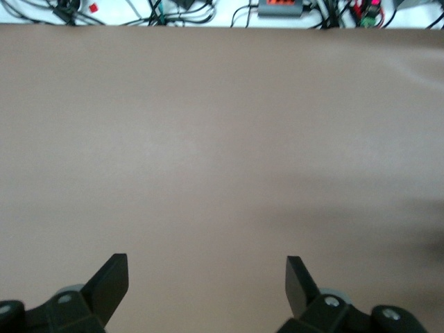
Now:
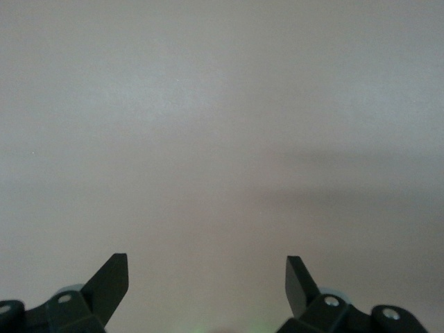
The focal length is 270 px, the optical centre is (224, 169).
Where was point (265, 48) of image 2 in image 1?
[244, 138]
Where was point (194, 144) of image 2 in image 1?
[176, 229]
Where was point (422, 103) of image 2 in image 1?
[397, 189]
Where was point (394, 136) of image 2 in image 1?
[373, 220]
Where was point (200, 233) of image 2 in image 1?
[182, 322]
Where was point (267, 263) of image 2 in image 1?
out of view
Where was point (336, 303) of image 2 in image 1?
on the gripper
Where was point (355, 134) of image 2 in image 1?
[335, 219]
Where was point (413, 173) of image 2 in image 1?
[396, 258]
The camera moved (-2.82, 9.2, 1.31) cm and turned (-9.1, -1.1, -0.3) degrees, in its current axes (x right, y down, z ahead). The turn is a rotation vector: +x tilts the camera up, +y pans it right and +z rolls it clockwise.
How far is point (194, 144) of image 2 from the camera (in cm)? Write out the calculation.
In image 1: (176, 229)
Lens distortion: small
With the camera's turn undone = (176, 229) rotated by (9.1, 1.1, 0.3) degrees = (182, 185)
Disparity in y = 185 - 144 = 41 px
Pixels from centre = 185 - 169 = 16 px
Depth = (focal length · move down - pixels from centre · move ahead) / disparity = (270 · 9.2 - 16 · 1.31) / 41 = (2484 - 20.96) / 41 = 2463.04 / 41 = 60.1 cm
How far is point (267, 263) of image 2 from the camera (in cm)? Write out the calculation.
In image 1: out of view, so can't triangulate
Depth ≈ 63.7 cm
